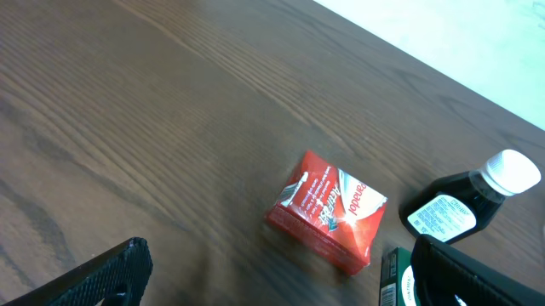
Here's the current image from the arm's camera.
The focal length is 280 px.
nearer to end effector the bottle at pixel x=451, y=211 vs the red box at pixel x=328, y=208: the red box
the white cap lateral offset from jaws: right by 169 millimetres
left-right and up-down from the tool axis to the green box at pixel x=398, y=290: right by 93 millimetres, then down by 109 millimetres
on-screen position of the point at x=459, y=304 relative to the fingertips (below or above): below
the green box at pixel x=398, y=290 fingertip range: 159 millimetres
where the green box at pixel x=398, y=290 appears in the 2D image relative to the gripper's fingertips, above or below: below
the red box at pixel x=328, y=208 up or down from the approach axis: down
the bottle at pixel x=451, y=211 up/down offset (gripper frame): down by 73 millimetres
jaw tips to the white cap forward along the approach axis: 99 millimetres
